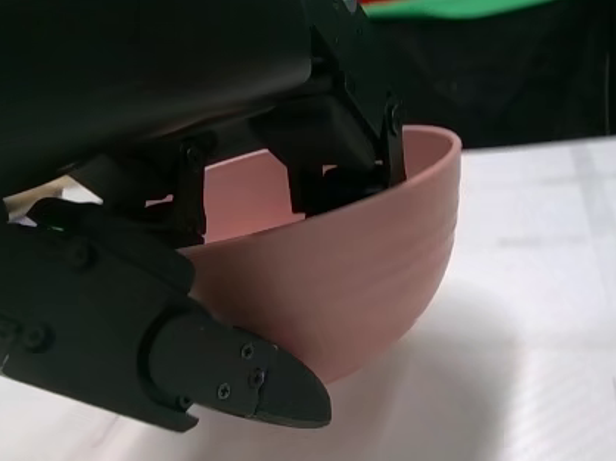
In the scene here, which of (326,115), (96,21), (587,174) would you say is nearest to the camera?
(96,21)

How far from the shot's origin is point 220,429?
0.194 metres

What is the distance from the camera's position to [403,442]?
17.0 cm

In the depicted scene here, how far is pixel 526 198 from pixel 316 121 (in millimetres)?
251

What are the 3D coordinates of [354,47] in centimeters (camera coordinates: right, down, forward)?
(0.9, -3.7, 11.9)

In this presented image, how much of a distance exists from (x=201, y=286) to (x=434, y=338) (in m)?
0.119

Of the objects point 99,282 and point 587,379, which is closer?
point 99,282

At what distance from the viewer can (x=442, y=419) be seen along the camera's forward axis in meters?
0.176

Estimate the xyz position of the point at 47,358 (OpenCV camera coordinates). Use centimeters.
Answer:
(-3.8, 1.9, 8.5)

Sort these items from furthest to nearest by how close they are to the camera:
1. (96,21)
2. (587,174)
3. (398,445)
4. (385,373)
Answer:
(587,174)
(385,373)
(398,445)
(96,21)

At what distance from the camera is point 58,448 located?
0.200 m

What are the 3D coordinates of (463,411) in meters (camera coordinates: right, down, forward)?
(0.048, 0.056, 0.177)

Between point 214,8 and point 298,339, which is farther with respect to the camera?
point 298,339

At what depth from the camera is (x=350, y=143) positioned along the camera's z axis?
5.02 inches

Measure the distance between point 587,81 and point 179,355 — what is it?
78.7 centimetres

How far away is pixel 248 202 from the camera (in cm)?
24.1

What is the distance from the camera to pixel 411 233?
0.136m

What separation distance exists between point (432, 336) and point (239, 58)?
165 mm

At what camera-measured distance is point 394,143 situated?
0.464 ft

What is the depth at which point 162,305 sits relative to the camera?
0.100m

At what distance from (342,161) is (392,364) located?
10.2cm

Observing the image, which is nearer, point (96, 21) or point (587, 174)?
point (96, 21)

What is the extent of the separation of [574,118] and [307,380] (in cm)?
75.4
